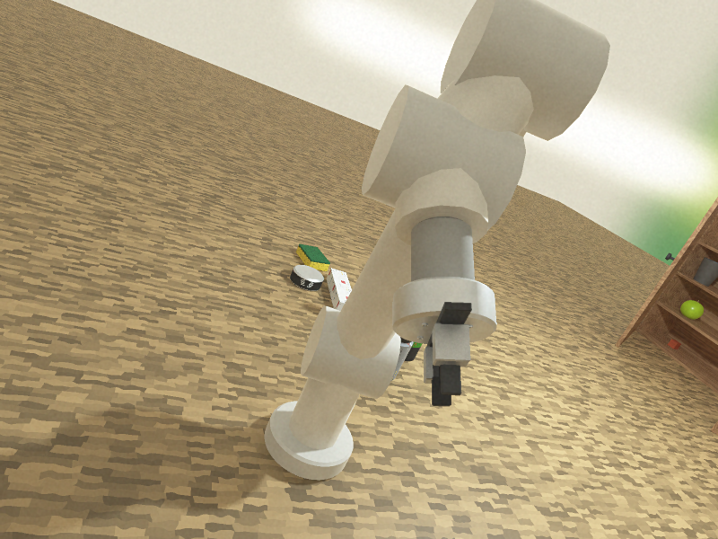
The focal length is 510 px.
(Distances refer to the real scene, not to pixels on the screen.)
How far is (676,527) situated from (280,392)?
2.751 feet

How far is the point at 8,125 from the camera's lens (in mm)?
1497

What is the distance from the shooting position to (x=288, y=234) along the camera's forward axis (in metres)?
1.620

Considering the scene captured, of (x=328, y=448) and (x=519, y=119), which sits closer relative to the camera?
(x=519, y=119)

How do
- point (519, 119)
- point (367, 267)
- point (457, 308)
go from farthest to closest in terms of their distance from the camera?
1. point (367, 267)
2. point (519, 119)
3. point (457, 308)

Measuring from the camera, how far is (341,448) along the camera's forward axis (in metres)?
0.778

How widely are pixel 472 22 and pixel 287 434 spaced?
596mm

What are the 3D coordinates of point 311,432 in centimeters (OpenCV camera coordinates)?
(-6.9, 24.0, 74.5)

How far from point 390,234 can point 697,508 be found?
105.0 cm

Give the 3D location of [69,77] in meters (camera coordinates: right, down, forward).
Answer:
(-1.305, -0.864, 2.282)

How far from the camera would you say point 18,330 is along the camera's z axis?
2.557ft

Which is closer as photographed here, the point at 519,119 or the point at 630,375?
the point at 519,119

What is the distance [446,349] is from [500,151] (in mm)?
182

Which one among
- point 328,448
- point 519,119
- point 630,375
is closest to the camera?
point 519,119

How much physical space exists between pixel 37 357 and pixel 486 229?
681 millimetres

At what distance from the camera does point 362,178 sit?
114.04 inches

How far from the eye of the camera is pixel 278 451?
29.15 inches

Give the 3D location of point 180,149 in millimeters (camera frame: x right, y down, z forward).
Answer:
(-696, -468, 1977)

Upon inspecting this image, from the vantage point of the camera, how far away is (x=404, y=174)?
0.425 m

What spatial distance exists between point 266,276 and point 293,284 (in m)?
0.075

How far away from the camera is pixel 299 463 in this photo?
729 mm

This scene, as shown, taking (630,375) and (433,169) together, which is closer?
(433,169)

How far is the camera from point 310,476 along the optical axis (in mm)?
739
